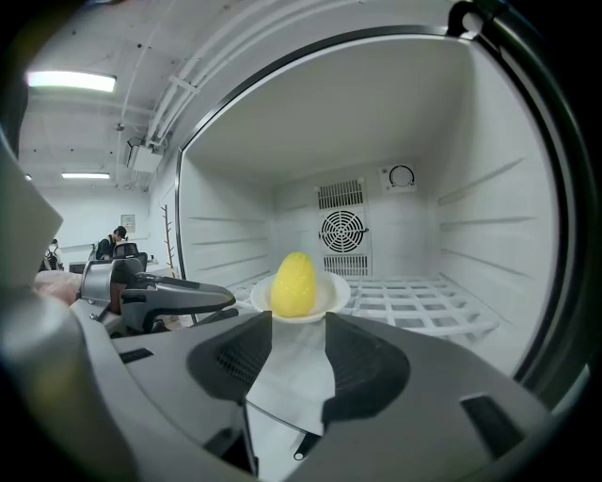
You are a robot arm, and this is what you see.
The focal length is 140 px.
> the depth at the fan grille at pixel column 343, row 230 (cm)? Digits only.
26.7
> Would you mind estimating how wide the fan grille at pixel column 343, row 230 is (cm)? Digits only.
8.1
